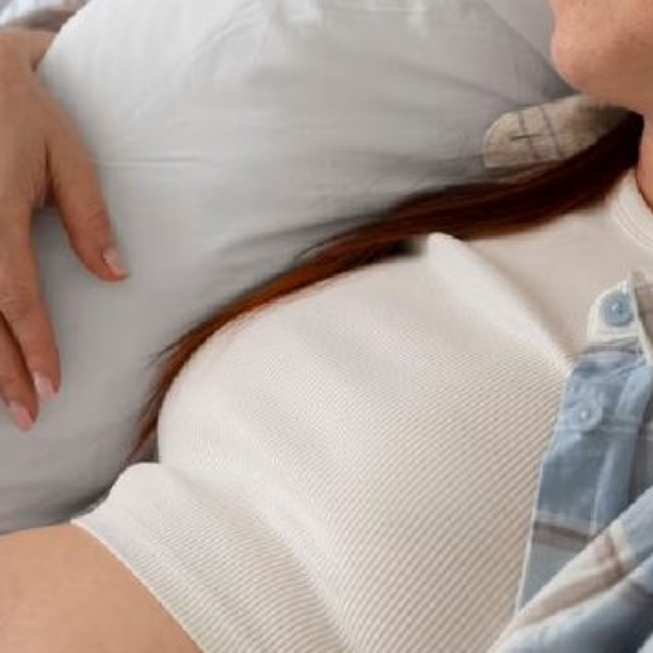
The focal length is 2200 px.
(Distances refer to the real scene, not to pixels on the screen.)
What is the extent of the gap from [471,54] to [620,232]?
0.49 feet

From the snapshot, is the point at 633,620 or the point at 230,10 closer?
the point at 633,620

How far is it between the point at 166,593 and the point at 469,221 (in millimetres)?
306

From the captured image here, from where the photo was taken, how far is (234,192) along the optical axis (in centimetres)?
134

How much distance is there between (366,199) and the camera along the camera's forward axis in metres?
1.36

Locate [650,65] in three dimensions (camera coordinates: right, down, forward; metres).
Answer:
(0.18, -0.14, 1.20)

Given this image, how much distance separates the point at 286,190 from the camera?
52.8 inches

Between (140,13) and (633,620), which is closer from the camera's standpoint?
(633,620)

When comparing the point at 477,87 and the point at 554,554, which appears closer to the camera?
the point at 554,554

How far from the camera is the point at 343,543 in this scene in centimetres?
118

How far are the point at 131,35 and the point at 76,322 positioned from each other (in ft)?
0.60

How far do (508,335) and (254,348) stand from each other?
0.15 m

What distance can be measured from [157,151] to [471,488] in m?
0.31

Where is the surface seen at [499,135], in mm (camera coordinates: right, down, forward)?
(107, -119, 1361)

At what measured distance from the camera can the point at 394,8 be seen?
134 cm

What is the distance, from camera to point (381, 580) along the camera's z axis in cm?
116

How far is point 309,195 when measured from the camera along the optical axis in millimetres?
1345

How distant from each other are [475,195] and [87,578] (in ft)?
1.11

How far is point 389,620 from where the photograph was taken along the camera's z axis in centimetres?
116

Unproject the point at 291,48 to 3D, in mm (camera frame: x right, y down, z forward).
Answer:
(-21, -169, 1334)

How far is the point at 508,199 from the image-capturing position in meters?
1.34
